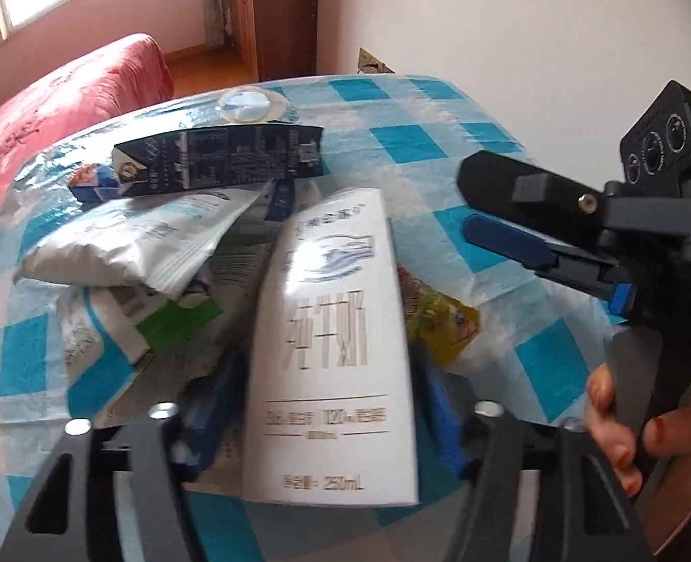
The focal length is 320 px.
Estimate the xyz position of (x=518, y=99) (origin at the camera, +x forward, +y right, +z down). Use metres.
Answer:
(0.493, 0.358, -0.360)

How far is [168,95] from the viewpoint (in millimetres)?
1143

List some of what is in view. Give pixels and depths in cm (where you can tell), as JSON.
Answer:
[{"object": "blue-checked table", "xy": [434, 136], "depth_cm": 27.6}, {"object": "red-covered bed", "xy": [48, 111]}, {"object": "green-and-white carton", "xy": [141, 317], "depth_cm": 9.1}, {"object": "white pouch", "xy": [135, 249], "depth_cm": 9.2}, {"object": "yellow snack wrapper", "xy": [438, 323], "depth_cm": 13.7}, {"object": "dark carton", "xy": [217, 162], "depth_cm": 16.1}]

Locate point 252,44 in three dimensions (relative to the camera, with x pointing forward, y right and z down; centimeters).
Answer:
(118.5, -44.4, -116.0)

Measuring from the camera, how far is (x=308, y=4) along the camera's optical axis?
1.031 meters

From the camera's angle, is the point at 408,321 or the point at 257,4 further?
the point at 257,4

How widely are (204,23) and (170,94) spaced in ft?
3.543

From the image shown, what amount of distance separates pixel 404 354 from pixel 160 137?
16.1cm

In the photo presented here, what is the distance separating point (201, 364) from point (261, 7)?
4.994ft

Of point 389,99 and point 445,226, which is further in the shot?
point 389,99

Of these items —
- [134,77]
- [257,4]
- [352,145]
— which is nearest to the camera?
[352,145]

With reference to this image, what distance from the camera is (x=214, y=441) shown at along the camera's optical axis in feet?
0.242

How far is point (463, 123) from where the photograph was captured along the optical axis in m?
0.301

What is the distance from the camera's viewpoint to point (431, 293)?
145mm

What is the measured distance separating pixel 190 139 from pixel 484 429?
0.609 feet

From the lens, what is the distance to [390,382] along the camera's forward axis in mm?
92

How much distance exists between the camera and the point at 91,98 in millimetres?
497

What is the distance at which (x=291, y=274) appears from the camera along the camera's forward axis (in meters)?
0.127
